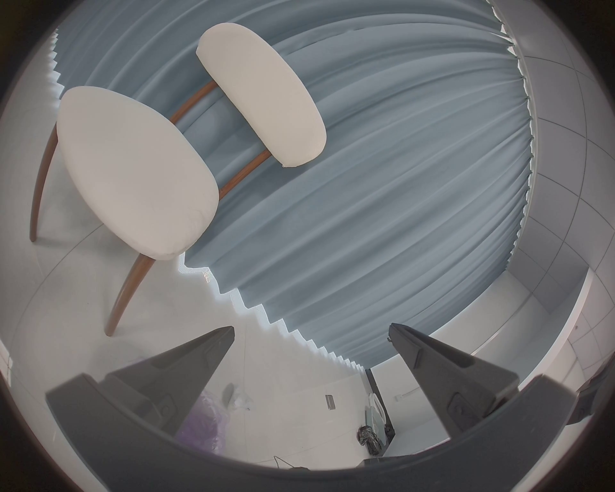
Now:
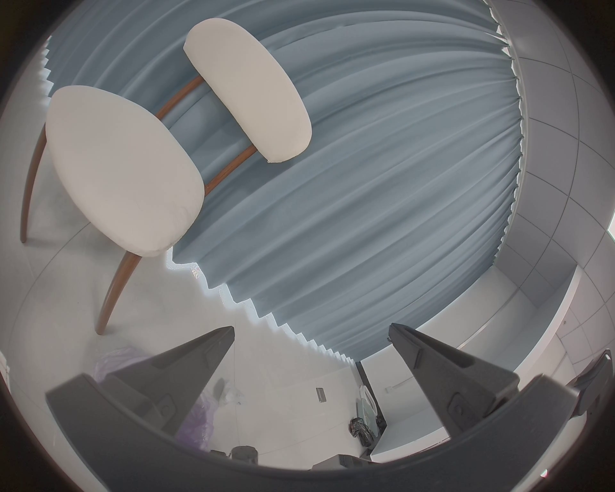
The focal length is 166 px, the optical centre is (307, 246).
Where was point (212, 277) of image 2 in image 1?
[224, 282]
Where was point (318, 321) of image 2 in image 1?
[329, 328]
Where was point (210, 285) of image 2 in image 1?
[222, 290]
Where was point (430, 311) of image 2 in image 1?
[443, 318]
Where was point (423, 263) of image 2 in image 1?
[436, 269]
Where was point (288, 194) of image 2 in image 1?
[302, 199]
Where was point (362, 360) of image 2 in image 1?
[372, 368]
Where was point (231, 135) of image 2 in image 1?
[245, 139]
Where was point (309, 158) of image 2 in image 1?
[324, 163]
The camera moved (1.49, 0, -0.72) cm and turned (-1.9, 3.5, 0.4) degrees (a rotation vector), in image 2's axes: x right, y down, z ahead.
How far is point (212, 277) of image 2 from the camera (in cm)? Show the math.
Same point in image 1: (224, 282)
Lens distortion: too large to triangulate
Depth ≈ 72.9 cm
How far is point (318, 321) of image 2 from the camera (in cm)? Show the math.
Same point in image 1: (329, 328)
Lens distortion: small
Corrected for the turn = (329, 328) rotated by (1.9, -3.5, -0.4) degrees = (319, 321)
Parallax in x = 319 - 318 = 1 px, too small to triangulate
Depth ≈ 121.5 cm
